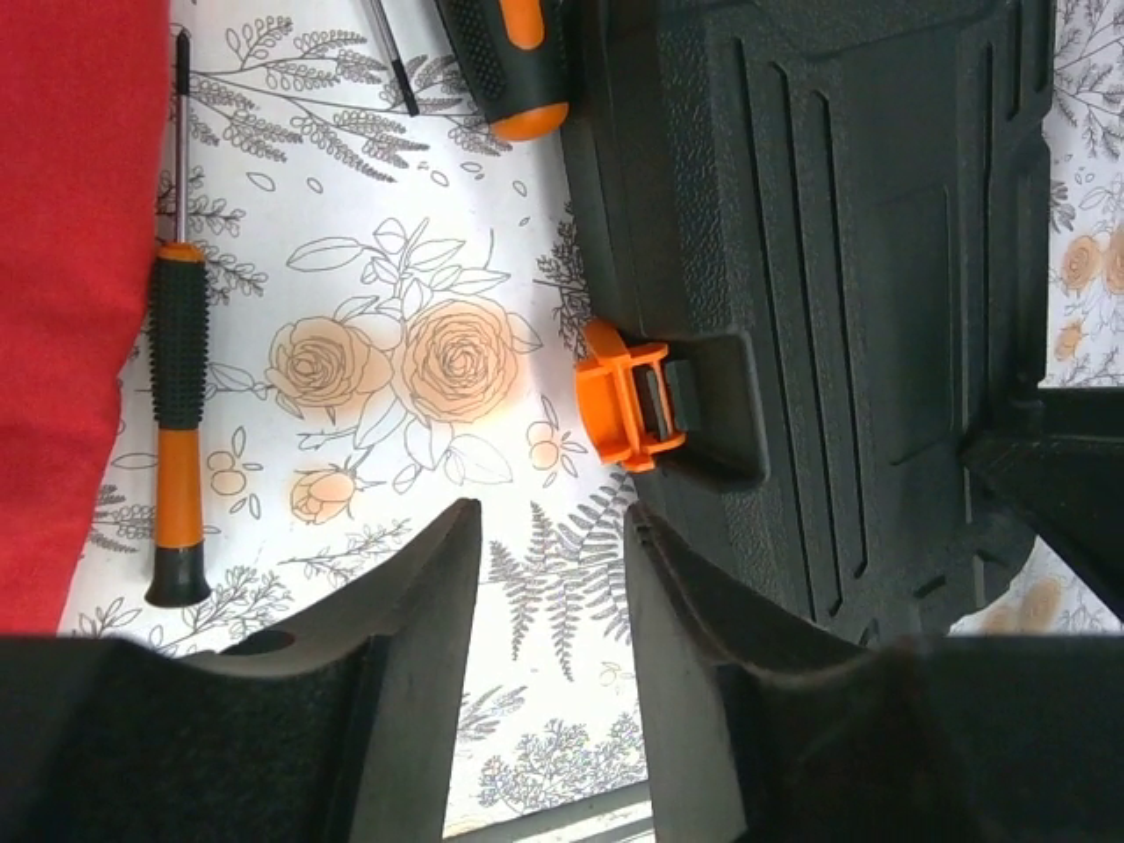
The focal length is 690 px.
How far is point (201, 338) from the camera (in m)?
0.17
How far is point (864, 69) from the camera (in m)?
0.17
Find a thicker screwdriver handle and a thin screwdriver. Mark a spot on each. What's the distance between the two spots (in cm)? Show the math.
Thicker screwdriver handle: at (510, 60), depth ≈ 16.9 cm
Thin screwdriver: at (178, 439), depth ≈ 17.3 cm
Difference across the image ≈ 12.7 cm
Depth difference = 17.3 - 16.9 = 0.4 cm
Straight-line distance = sqrt(difference across the image^2 + depth difference^2) = sqrt(12.7^2 + 0.4^2) = 12.7 cm
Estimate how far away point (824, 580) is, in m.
0.21
